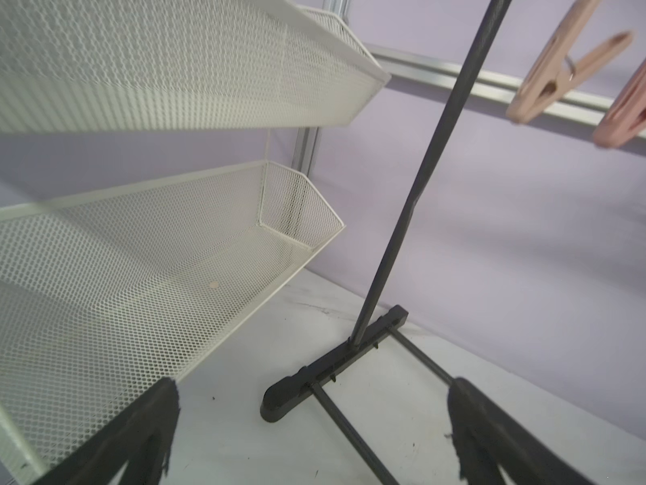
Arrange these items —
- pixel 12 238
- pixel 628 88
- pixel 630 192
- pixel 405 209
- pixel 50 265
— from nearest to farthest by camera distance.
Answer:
1. pixel 628 88
2. pixel 12 238
3. pixel 50 265
4. pixel 405 209
5. pixel 630 192

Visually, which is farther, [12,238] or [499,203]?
[499,203]

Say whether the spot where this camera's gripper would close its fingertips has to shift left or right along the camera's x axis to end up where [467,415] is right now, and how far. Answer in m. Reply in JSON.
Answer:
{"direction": "right", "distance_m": 0.047}

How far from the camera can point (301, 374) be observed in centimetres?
35.5

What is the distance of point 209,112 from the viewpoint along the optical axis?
132 millimetres

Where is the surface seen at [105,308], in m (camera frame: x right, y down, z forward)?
(-0.189, 0.054, 0.231)

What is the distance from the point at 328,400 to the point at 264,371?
0.306 ft

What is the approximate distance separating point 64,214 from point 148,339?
0.352 ft

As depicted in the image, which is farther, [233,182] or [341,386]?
[341,386]

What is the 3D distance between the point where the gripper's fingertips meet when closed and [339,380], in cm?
32.1

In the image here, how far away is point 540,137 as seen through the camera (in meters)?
0.392

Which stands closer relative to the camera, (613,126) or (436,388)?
(613,126)

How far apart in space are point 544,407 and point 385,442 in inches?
11.63

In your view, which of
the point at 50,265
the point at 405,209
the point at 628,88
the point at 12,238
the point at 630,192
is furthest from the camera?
the point at 630,192

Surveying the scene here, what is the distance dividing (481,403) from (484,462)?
0.017m

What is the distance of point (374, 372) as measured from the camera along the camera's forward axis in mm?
414

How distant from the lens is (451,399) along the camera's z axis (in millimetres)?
96

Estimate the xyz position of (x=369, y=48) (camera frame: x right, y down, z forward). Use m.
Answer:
(0.073, -0.289, 0.432)

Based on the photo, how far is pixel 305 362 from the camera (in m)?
0.400

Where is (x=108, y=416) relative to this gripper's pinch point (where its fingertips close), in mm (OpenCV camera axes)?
(-134, 54, 74)

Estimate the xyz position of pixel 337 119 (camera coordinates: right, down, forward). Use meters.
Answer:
(0.014, -0.115, 0.272)

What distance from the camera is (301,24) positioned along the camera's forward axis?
0.431ft

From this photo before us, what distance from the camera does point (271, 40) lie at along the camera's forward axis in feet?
0.425

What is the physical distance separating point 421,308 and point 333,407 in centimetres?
28.4

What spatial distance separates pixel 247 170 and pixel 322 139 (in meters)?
0.222

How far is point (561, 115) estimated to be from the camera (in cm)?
36.2

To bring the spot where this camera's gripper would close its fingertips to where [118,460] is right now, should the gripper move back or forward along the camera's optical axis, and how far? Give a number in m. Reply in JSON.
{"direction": "back", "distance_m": 0.031}
